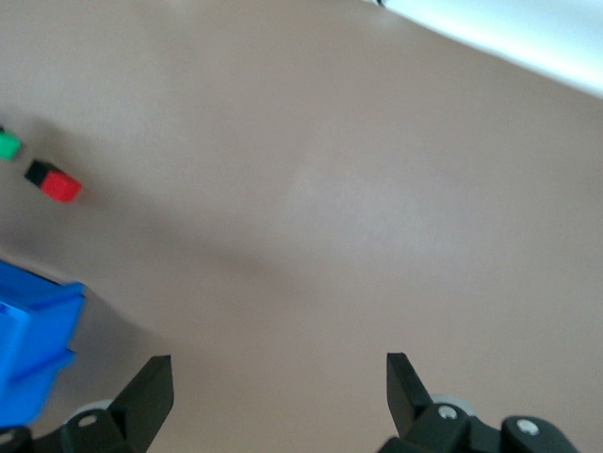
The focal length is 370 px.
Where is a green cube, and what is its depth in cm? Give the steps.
Location: (8, 144)
Edges: (10, 134), (10, 159)
Span in the image = 159 - 134 = 25 px
Physical span ≈ 4.2 cm
Distance from the camera = focal length × physical span / span in the image = 370 × 4.2 / 25 = 62.2 cm
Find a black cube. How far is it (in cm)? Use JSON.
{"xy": [39, 173], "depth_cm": 57.6}
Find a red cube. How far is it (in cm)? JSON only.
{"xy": [62, 186], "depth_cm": 56.4}
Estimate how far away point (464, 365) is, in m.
0.580
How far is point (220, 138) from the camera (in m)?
0.593
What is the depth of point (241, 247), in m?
0.597
